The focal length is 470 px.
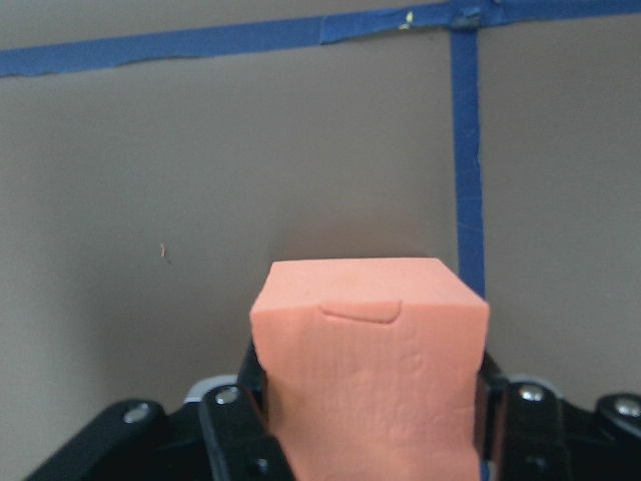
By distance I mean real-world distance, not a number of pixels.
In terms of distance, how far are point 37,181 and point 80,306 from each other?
4.9 cm

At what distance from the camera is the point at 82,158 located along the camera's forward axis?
17.0cm

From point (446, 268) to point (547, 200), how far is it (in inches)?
1.94

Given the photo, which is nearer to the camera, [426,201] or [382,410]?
[382,410]

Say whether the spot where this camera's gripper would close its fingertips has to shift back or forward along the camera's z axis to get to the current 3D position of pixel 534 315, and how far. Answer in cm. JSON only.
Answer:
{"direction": "forward", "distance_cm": 2.3}

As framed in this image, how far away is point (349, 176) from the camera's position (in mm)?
172

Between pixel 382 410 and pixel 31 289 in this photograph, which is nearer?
pixel 382 410

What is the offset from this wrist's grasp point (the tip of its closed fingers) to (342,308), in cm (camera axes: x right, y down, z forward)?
(-0.8, -2.1, -3.8)

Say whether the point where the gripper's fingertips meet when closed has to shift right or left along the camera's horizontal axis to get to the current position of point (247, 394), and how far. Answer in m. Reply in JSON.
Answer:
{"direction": "left", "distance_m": 0.031}

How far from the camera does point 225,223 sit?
17.5 centimetres

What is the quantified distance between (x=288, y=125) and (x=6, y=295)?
0.413 ft

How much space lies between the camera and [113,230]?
175 mm

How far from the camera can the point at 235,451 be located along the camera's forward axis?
83 millimetres

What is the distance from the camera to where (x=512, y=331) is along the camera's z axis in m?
0.183

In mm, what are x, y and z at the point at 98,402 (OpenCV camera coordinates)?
(-92, 65, 186)

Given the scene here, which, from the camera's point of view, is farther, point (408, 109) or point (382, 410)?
point (408, 109)

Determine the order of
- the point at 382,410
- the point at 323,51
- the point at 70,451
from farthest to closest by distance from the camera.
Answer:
the point at 323,51, the point at 382,410, the point at 70,451

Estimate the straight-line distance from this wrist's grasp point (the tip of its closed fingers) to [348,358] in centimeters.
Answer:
3.8

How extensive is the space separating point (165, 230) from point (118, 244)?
19 millimetres

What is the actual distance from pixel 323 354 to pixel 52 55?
141 mm

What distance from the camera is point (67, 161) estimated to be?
0.558 feet

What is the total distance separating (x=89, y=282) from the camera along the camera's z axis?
0.584 feet

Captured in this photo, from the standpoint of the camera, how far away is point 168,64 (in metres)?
0.165

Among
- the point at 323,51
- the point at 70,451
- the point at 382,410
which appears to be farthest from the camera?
the point at 323,51

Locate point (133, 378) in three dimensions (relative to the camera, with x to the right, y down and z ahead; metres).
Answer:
(-0.077, 0.055, 0.185)

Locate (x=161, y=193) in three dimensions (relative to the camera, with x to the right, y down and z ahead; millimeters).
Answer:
(-61, -17, 172)

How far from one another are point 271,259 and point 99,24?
0.334ft
